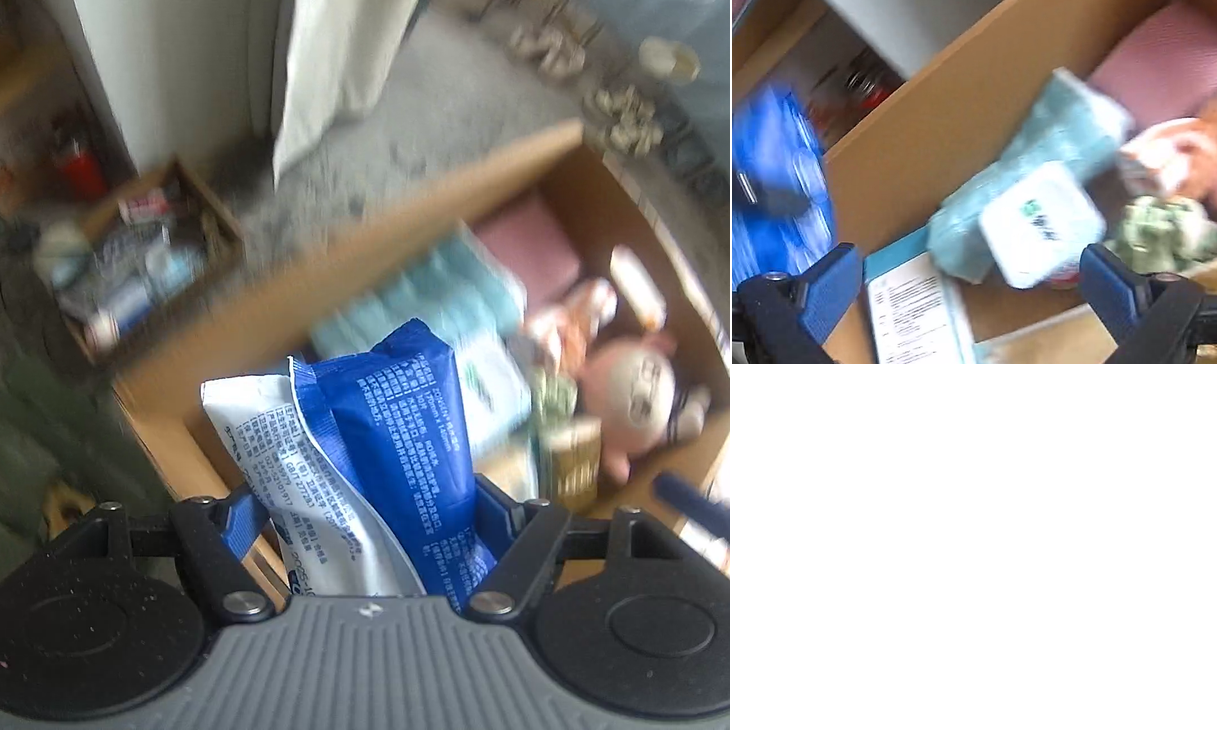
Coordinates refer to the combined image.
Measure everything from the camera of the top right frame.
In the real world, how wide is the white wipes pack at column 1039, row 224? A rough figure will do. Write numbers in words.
sixty-seven millimetres
